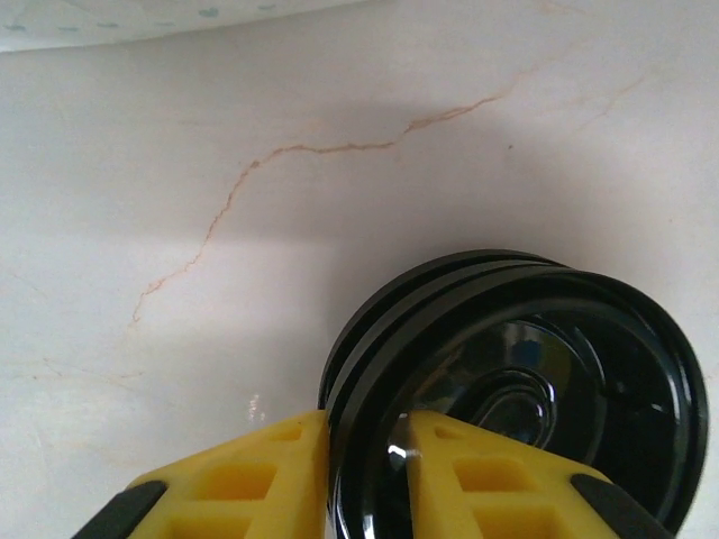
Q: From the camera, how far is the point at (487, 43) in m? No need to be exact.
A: 0.11 meters
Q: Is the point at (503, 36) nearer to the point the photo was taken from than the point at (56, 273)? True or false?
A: true
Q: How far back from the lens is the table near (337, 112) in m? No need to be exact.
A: 0.12 meters
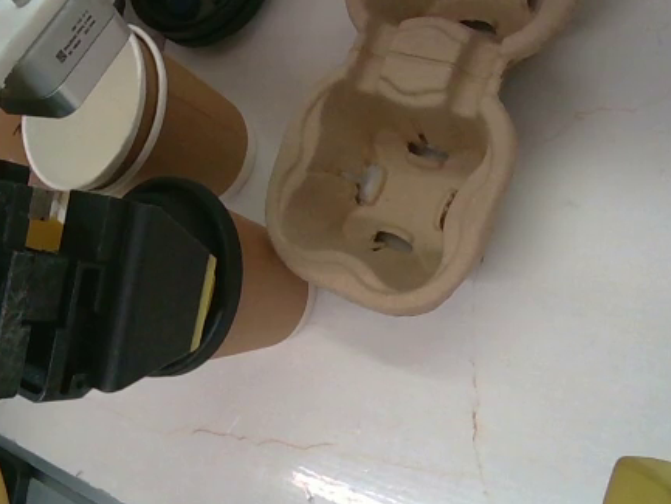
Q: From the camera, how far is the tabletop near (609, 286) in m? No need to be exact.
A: 0.26 meters
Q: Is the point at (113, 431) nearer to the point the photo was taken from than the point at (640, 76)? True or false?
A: false
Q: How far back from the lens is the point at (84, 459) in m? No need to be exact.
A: 0.41 meters
